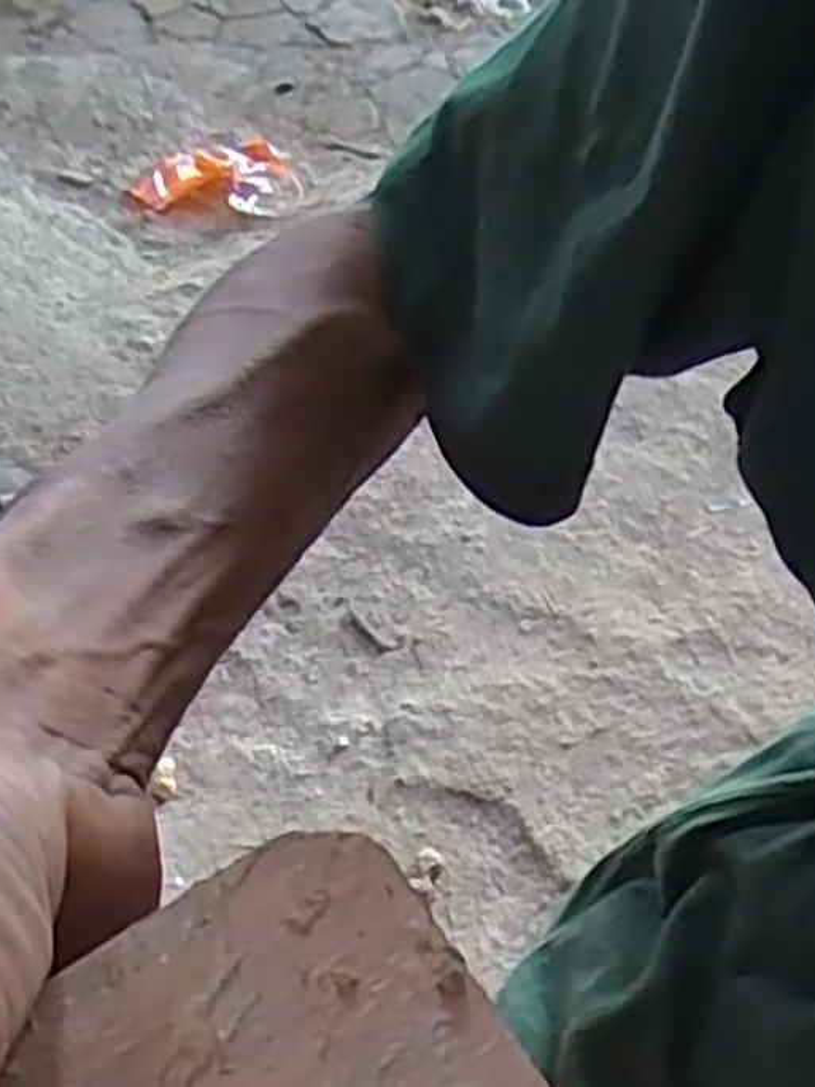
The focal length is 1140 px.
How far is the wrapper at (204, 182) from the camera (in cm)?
119.7
